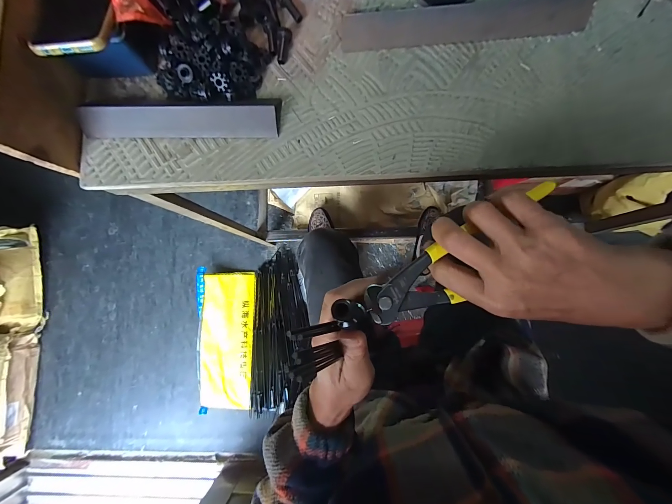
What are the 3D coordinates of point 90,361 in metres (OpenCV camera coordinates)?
(-1.043, 0.464, 1.214)

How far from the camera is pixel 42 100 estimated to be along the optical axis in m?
0.313

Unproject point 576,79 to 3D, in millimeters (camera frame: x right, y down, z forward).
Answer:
(285, -204, 339)

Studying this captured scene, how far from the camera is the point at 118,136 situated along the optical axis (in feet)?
1.177

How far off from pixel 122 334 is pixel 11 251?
510mm

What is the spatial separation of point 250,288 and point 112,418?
79.5 centimetres

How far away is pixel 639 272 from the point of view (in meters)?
0.171

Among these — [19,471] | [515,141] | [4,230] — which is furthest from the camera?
[19,471]

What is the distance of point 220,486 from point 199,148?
1.154m

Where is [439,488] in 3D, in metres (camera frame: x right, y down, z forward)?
(0.074, 0.170, 0.206)

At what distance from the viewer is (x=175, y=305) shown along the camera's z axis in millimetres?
1165

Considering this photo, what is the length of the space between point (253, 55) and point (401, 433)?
1.463ft

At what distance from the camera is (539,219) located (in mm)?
183

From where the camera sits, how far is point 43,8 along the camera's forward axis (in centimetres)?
31.4

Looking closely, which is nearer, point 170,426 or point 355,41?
point 355,41

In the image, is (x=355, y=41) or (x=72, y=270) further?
(x=72, y=270)

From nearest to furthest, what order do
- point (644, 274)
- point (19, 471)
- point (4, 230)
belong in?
point (644, 274)
point (4, 230)
point (19, 471)

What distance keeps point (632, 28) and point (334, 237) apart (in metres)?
0.481

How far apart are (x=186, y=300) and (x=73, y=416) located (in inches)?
27.90

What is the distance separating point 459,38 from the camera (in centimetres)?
35.0

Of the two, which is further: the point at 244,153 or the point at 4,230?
the point at 4,230

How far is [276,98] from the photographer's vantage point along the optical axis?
1.145 ft

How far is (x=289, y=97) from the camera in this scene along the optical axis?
35.0cm
